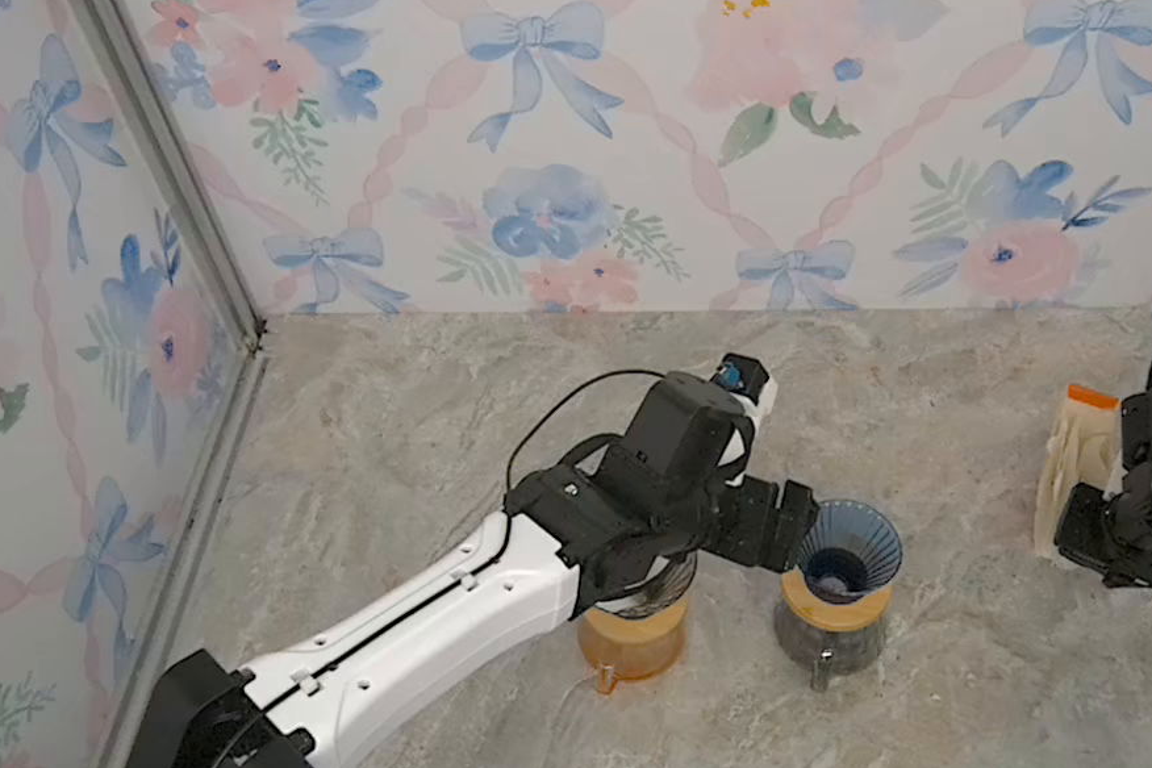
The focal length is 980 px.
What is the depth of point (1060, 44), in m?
0.99
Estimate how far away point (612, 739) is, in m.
0.90
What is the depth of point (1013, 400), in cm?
116.2
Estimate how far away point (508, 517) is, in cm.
56.2
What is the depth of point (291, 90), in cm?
101.9
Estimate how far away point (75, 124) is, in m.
0.92
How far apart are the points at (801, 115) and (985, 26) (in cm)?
19.8
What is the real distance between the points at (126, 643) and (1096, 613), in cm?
98.1
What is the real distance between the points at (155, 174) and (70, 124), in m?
0.14
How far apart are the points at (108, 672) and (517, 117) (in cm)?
69.8
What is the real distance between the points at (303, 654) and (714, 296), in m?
0.85
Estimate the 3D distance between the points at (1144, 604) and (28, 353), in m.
1.07
